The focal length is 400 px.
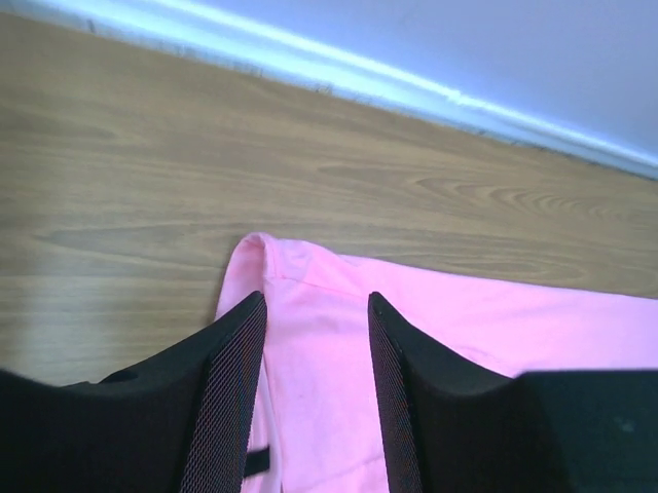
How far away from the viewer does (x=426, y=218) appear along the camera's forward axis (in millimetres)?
372

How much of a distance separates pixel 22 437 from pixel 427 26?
0.375 m

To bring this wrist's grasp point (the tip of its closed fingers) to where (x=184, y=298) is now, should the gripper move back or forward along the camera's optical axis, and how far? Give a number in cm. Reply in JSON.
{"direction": "forward", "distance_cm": 12.3}

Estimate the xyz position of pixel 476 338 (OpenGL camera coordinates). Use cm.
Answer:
(13.5, -8.1, -37.6)

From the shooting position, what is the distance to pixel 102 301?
251 millimetres

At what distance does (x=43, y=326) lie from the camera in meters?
0.236

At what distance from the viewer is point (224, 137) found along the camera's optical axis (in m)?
0.301

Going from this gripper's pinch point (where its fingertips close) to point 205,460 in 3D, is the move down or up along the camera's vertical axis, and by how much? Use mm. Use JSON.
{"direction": "down", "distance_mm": 39}

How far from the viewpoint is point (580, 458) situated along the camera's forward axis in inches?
1.67

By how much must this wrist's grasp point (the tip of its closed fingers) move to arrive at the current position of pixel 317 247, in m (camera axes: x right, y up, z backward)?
(-0.006, 0.020, -0.170)

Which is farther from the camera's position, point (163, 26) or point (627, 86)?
point (627, 86)

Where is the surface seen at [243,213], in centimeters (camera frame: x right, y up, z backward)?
(-6.6, 2.9, -29.8)

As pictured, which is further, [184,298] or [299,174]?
[299,174]

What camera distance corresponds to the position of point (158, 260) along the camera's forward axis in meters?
0.269

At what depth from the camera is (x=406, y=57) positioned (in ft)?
1.220

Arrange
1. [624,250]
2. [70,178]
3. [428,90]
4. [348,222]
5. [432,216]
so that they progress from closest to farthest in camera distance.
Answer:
1. [70,178]
2. [348,222]
3. [432,216]
4. [428,90]
5. [624,250]

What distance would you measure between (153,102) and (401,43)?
217 millimetres

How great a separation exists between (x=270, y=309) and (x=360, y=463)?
5.32 inches

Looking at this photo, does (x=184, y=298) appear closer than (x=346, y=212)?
Yes

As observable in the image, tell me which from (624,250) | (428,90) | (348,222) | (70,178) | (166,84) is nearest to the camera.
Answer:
(70,178)

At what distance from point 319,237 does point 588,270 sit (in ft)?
1.117

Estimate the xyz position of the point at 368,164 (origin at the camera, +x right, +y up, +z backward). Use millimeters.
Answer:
(32, 77, -353)

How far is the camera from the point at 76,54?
0.871ft

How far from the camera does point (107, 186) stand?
10.31 inches

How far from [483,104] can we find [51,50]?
394 mm

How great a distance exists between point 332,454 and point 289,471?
34mm

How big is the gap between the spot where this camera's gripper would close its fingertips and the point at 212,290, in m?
0.153
